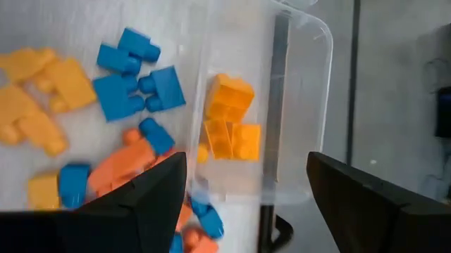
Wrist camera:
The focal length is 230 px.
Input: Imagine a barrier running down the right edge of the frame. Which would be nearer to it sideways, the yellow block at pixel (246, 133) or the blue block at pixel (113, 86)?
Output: the yellow block
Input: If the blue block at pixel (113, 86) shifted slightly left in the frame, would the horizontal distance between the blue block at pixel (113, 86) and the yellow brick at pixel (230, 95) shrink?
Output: no
